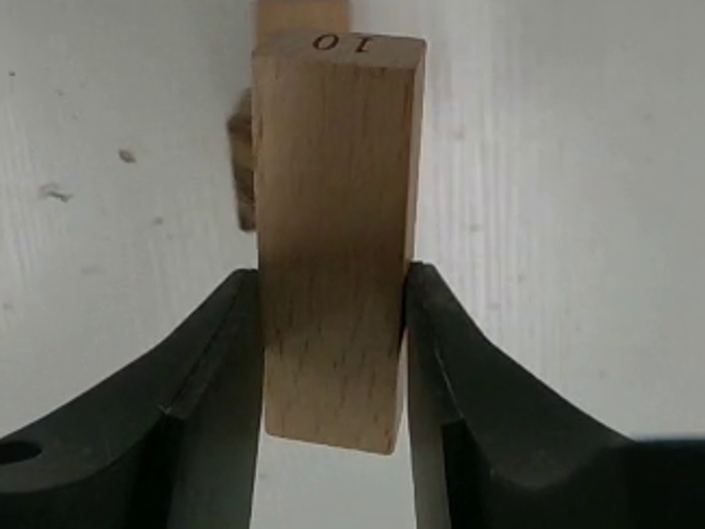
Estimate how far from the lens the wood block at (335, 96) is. 12.6cm
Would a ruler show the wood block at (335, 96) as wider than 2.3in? no
